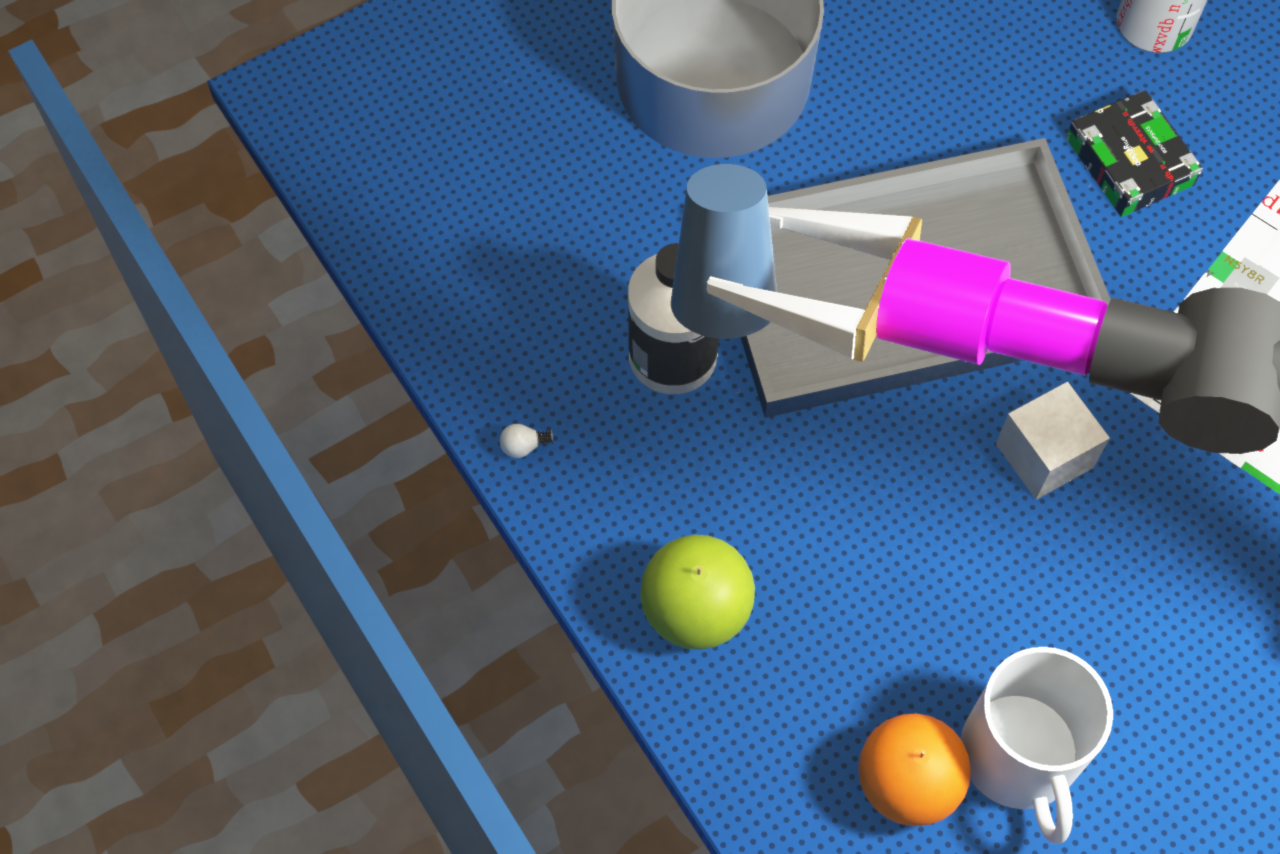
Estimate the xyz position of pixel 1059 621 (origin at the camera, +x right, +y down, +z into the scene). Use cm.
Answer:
(30.8, 14.3, 134.8)

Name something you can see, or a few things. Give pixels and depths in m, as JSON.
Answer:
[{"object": "mug", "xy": [1040, 728], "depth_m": 1.309}, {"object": "bulb", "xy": [522, 440], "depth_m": 1.384}]

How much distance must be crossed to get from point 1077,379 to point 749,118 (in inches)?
13.09

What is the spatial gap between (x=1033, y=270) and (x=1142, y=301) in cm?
8.9

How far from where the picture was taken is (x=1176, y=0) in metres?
1.499

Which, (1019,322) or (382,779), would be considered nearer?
(1019,322)

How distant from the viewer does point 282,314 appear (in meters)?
2.173

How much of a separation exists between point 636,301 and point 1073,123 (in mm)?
424

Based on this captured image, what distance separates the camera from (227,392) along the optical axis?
128.7 centimetres

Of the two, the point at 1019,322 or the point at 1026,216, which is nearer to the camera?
the point at 1019,322

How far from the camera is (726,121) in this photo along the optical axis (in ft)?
4.828

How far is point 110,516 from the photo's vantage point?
2062mm

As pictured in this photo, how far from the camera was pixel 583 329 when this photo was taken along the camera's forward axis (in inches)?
57.15

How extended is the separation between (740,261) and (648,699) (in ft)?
1.283

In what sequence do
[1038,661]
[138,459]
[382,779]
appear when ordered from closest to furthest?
[1038,661] → [382,779] → [138,459]

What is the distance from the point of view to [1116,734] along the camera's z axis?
51.62 inches

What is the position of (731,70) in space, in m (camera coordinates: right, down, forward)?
(0.077, -0.302, 1.554)

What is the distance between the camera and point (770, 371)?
1432mm
